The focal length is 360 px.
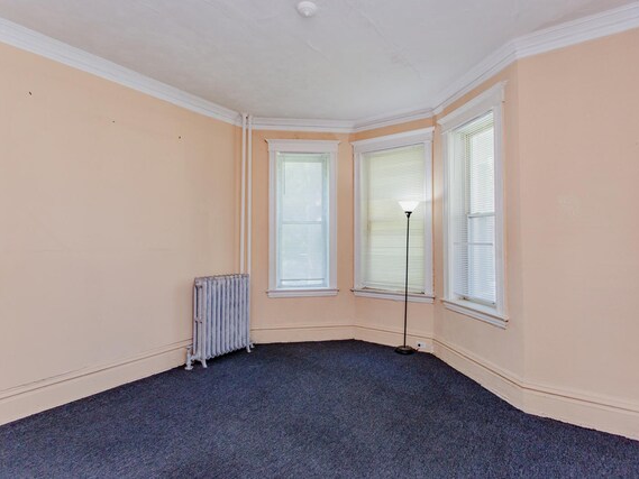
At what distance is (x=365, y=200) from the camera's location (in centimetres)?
449

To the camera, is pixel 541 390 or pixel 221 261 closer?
pixel 541 390

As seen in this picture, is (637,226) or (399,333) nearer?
(637,226)

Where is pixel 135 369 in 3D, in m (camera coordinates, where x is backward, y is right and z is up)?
(-3.24, -1.64, -1.16)

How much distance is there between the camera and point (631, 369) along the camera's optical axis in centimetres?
231

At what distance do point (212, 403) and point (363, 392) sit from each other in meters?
1.19

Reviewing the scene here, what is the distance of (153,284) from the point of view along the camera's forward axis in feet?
11.2

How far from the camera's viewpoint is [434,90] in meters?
3.54

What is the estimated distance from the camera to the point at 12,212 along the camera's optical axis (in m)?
2.54

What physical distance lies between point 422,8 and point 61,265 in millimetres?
3144

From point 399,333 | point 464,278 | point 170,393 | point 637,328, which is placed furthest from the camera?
point 399,333

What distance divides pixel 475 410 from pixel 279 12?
307 cm

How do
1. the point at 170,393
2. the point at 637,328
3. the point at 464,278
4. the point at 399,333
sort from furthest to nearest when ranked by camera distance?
the point at 399,333 > the point at 464,278 > the point at 170,393 > the point at 637,328

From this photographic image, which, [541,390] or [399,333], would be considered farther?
[399,333]

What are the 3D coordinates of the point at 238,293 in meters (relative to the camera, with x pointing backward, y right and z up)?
(-3.96, -0.88, -0.59)

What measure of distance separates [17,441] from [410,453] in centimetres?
241

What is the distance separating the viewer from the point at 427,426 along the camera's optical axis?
242 cm

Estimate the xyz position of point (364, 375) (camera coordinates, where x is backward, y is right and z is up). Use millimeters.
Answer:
(-3336, 414, -1251)

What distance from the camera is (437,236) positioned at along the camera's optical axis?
3.88m

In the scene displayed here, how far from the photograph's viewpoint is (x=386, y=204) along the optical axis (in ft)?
14.3

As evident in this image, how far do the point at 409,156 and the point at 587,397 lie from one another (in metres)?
2.79

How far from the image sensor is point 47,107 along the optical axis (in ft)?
8.94

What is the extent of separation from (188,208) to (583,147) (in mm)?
3410
